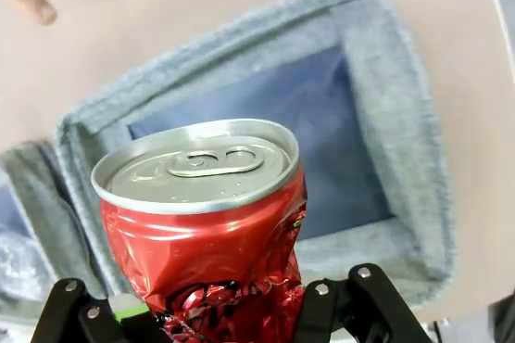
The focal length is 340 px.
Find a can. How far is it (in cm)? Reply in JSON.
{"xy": [205, 199], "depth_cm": 9.9}
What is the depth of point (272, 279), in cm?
10.9
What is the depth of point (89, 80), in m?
0.33
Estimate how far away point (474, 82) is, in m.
0.22
